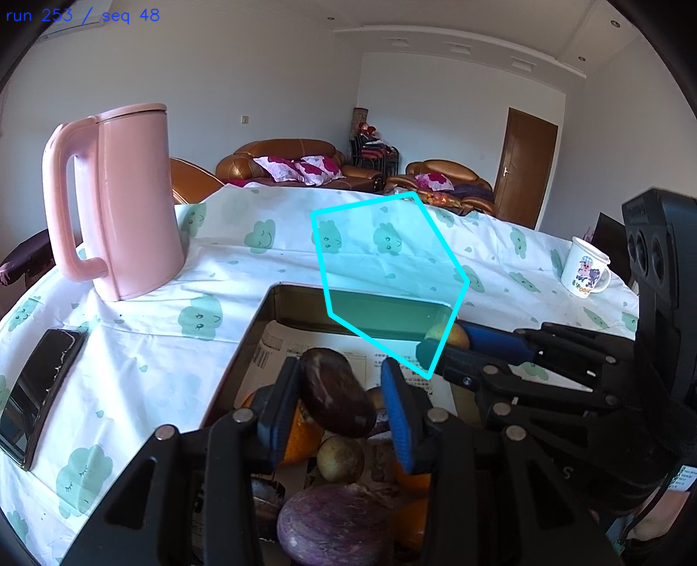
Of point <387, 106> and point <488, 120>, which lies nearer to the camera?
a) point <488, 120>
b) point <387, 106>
a
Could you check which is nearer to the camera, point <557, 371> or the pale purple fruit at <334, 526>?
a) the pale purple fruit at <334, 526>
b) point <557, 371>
a
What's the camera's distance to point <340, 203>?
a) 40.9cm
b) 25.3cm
a
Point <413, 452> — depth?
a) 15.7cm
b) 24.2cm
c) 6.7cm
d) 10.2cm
c
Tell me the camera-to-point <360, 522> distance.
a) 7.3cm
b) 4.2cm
a
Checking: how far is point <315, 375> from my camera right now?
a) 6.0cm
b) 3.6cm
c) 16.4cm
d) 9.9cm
d
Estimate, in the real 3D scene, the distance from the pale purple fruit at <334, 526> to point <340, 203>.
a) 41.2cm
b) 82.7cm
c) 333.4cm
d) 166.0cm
a
